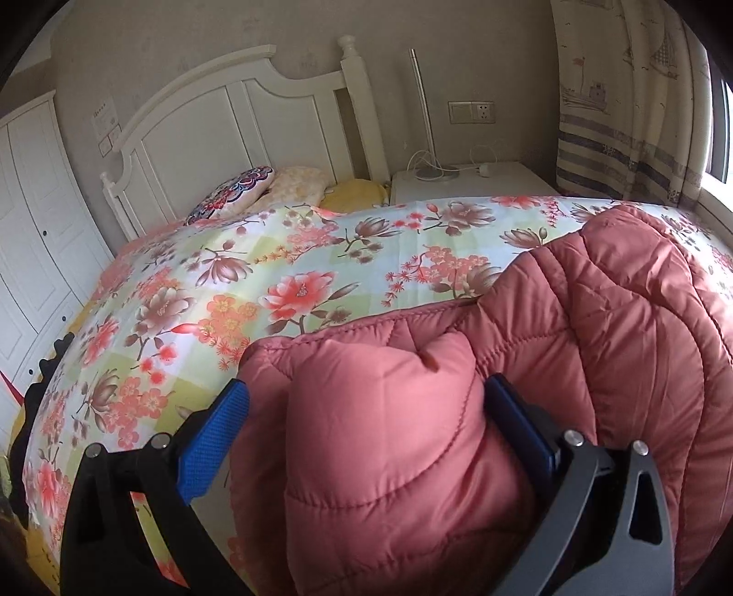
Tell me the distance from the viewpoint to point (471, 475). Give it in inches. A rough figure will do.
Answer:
Approximately 3 in.
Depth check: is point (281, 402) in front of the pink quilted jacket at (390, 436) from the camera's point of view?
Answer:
Nope.
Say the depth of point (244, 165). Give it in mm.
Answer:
971 mm, roughly.
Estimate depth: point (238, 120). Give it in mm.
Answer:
It's roughly 845 mm from the lens.
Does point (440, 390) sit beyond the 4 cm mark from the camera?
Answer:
Yep.
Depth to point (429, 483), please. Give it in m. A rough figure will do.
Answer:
It's 0.06 m away.
